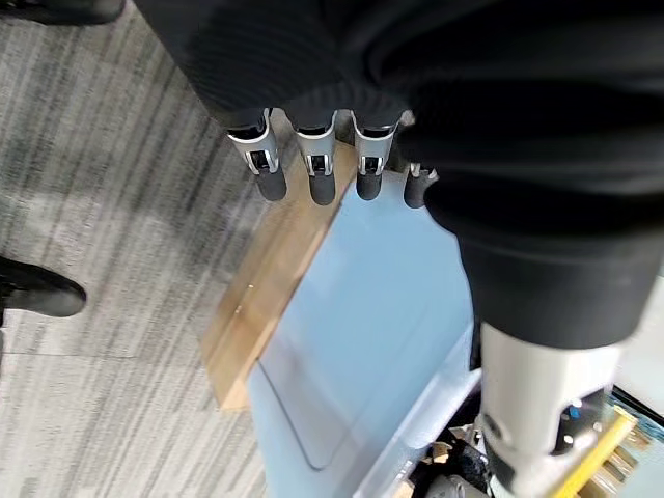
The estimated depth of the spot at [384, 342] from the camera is 0.36 m.
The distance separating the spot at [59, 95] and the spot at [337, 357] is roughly 0.52 m.
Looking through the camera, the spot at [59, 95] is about 0.44 m away.
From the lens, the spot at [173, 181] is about 0.56 m away.
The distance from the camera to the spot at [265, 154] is 0.14 m.
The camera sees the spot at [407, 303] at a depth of 0.36 m.
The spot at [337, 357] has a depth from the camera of 0.42 m.
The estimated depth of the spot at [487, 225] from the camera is 0.06 m.
